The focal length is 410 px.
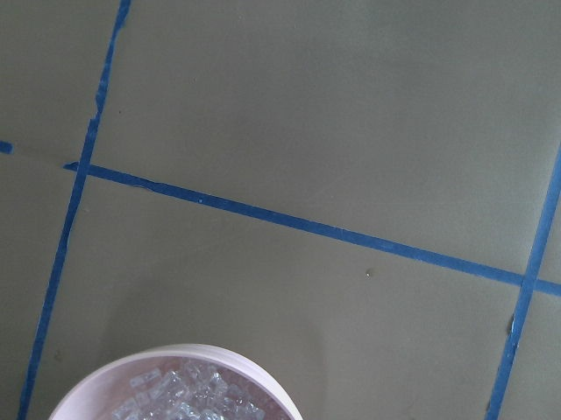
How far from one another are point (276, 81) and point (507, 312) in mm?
279

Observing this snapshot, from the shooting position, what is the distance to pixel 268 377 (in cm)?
30.2

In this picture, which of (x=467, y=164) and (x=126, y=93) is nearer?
(x=467, y=164)

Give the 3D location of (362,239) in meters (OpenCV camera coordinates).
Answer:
(0.070, 0.027, 0.350)

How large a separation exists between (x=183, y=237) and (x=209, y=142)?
0.088m

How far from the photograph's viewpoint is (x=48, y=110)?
14.64 inches

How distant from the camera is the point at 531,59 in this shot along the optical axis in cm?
33.9

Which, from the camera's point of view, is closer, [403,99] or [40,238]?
[403,99]

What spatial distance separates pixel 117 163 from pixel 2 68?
0.143 metres

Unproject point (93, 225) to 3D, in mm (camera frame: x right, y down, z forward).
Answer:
(-171, 15, 369)

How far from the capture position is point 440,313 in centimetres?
34.5

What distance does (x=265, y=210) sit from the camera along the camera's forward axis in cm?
35.7

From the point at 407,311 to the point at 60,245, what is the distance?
315 mm

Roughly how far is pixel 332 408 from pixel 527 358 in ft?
0.557

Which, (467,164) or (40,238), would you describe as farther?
(40,238)

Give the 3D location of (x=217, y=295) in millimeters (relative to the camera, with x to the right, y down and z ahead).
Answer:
(-57, 77, 360)

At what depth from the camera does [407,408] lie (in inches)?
13.67

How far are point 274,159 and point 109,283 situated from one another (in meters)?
0.188

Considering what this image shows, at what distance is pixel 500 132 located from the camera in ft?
1.119

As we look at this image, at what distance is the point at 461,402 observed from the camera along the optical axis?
344mm

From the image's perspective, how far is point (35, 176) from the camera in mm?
373
